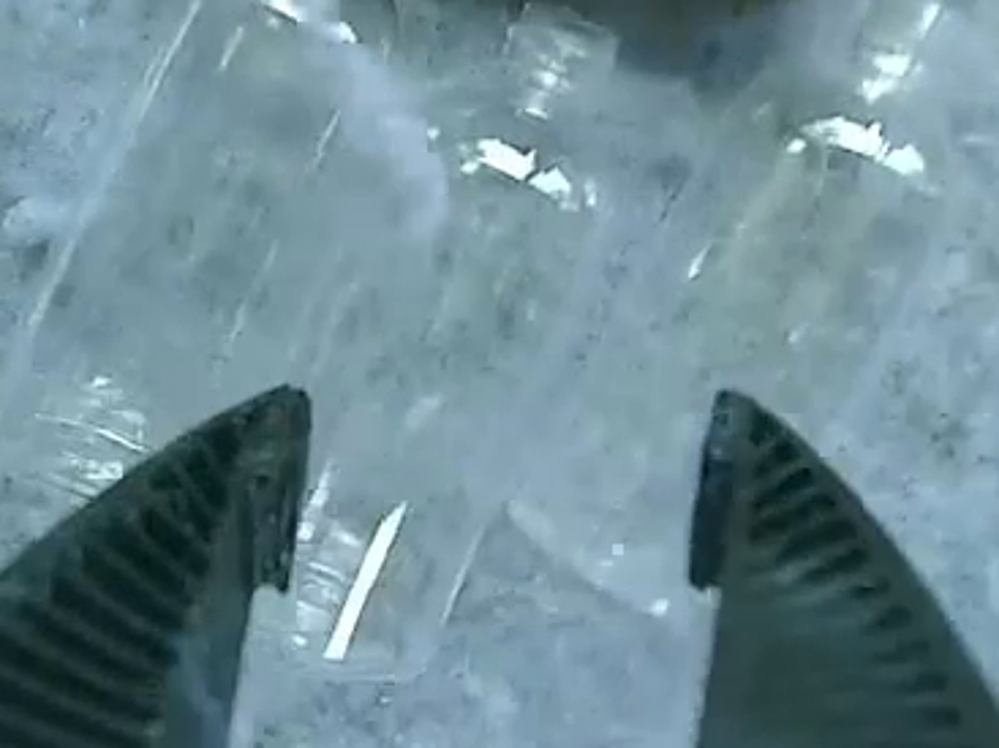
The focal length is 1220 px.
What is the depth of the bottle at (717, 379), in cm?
22.4
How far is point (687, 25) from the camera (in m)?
0.23
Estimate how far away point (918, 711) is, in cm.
8.4
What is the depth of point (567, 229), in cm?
22.3
